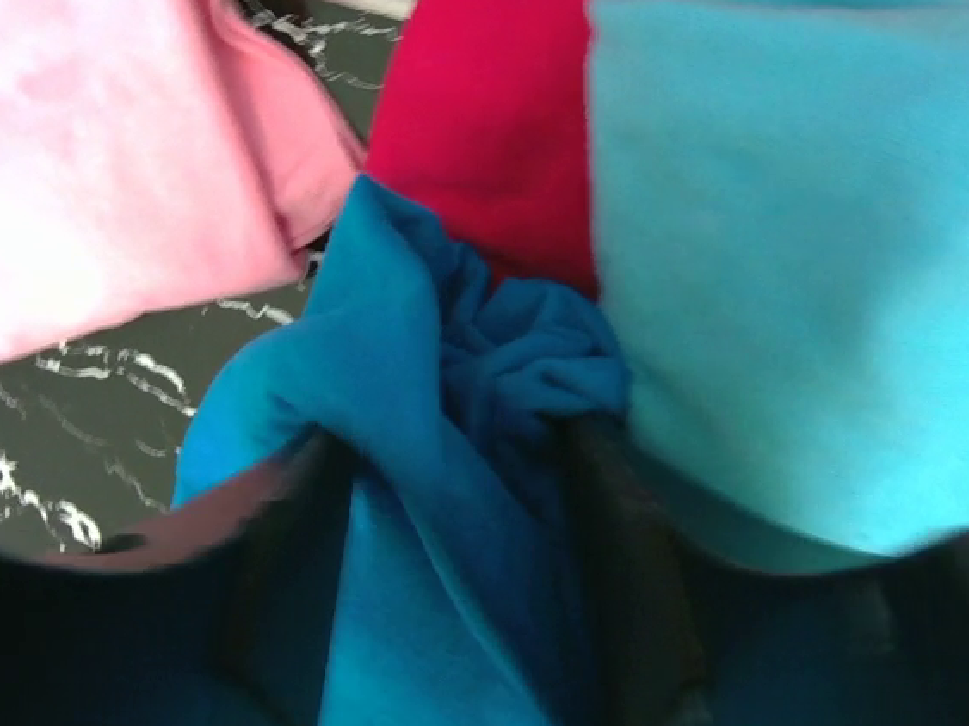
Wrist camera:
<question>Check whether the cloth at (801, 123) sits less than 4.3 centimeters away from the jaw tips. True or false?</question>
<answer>False</answer>
